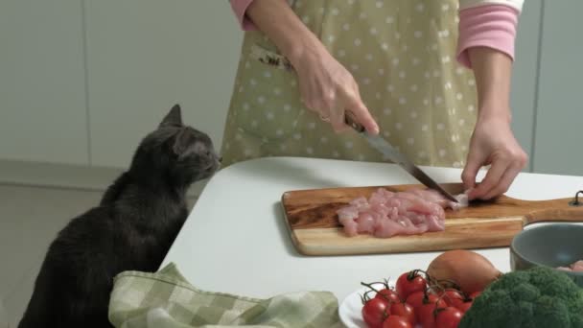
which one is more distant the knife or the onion the knife
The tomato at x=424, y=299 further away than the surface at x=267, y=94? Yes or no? no
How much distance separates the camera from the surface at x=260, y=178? 5.9 ft
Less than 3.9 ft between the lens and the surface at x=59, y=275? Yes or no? no
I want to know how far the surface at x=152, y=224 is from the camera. 5.6 ft
